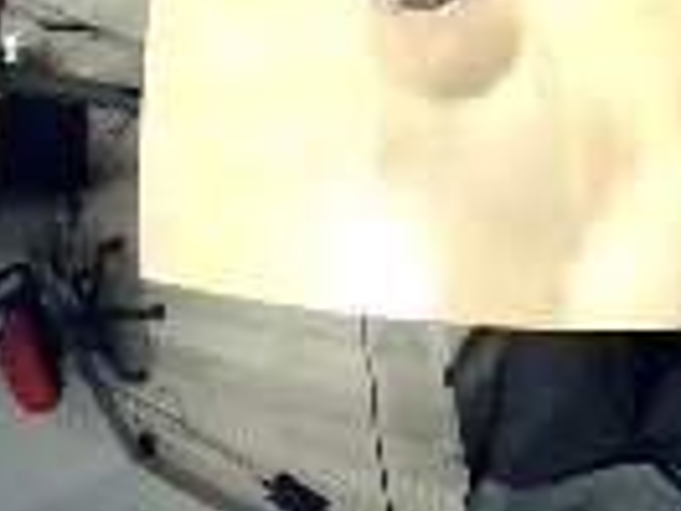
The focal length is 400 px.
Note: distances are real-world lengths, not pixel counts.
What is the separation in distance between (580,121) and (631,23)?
9.7 cm

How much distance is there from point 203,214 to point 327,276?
0.176 meters

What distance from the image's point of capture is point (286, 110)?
39.7cm

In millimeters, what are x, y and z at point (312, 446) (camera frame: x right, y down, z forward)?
(-102, 687, 1386)

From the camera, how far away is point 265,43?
1.297ft

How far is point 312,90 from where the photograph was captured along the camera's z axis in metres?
0.380

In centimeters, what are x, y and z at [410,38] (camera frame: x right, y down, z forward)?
(6.3, -19.6, 32.8)

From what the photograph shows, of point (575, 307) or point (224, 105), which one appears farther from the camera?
point (224, 105)

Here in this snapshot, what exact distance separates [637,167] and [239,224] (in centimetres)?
39.4

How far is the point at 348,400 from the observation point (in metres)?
1.270

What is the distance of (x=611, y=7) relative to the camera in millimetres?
245

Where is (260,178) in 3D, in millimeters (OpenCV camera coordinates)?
(-87, -82, 424)

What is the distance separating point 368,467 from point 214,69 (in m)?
1.287

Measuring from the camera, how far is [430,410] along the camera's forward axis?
3.721 ft

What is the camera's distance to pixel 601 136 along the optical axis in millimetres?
275

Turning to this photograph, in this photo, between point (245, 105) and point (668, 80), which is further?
point (245, 105)

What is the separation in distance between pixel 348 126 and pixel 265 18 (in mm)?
166

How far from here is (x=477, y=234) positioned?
13.23 inches

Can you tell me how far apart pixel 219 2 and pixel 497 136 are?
364mm

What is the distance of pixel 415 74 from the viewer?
33.3 centimetres

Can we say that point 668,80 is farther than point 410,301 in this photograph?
No
